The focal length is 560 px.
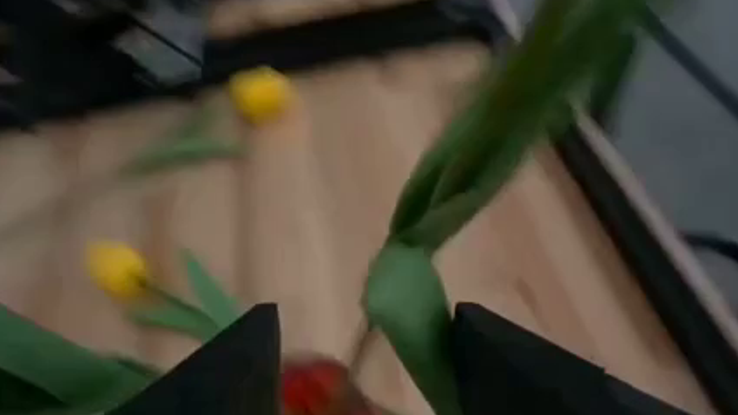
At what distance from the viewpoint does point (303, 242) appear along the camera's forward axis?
40.1 centimetres

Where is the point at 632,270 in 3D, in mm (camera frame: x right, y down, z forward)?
(163, 39, 364)

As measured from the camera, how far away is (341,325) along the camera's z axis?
352 mm

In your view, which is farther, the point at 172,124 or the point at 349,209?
the point at 172,124

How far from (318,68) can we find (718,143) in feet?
4.760

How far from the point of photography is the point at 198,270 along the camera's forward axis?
0.377 m

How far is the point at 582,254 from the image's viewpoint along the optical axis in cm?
37.8

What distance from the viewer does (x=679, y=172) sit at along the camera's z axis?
1545mm

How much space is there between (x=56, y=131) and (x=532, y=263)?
441 millimetres

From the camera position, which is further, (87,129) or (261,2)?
(261,2)

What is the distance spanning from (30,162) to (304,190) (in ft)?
0.864

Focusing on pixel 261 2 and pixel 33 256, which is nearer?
pixel 33 256

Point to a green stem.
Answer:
[504,108]

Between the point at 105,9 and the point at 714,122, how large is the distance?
173.9 centimetres

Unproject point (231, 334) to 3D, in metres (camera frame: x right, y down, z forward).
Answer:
(-0.022, 0.020, 0.086)

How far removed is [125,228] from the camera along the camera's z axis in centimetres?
42.1

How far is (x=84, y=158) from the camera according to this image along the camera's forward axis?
48.2cm

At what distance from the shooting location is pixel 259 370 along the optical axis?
0.267 feet
